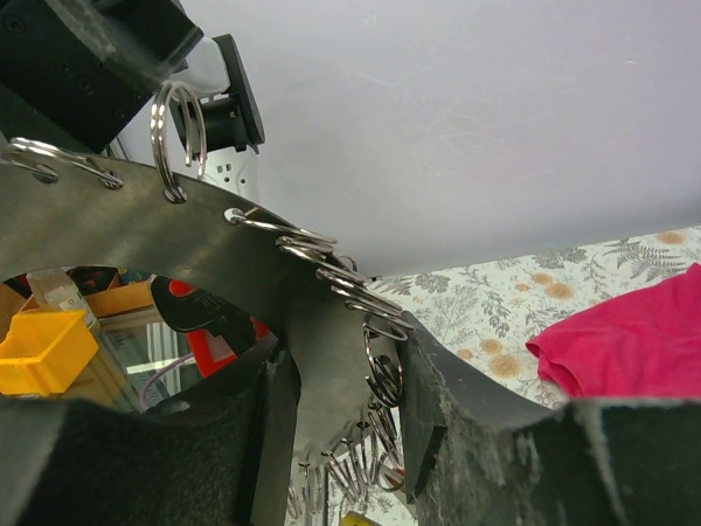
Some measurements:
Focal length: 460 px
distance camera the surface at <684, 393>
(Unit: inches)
18.9 in.
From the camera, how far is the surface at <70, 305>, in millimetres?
778 mm.
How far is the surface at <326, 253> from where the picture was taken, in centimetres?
9.8 cm.
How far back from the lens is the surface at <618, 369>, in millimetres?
517 mm.
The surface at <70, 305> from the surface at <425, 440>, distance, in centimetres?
84.8 cm.
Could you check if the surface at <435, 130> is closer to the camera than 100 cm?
Yes.
